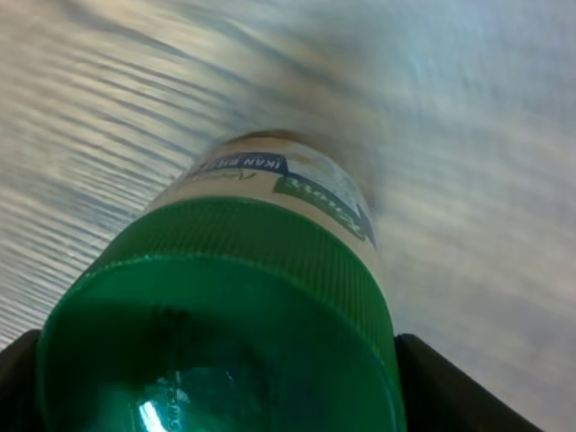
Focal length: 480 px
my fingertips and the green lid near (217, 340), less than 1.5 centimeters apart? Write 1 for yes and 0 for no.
0
